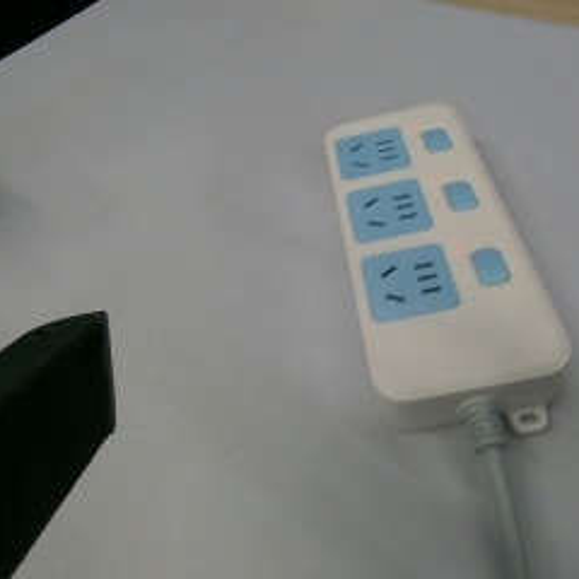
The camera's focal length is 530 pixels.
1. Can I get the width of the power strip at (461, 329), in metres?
Approximately 0.069 metres.
